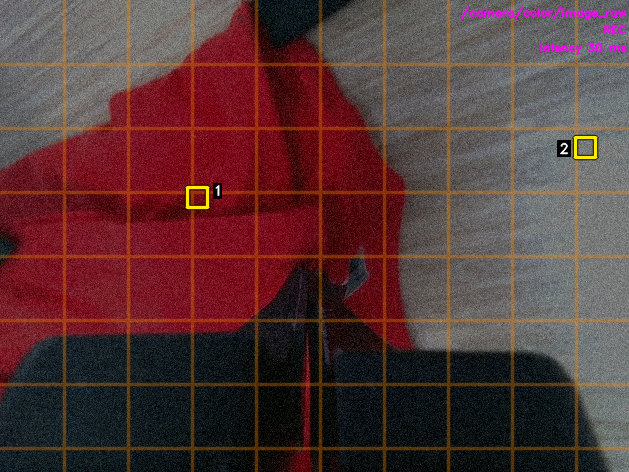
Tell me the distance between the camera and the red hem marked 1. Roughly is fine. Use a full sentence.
The camera sees the red hem marked 1 at a depth of 16 cm.

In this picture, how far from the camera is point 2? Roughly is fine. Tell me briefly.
Measured from the camera, point 2 is 12 cm away.

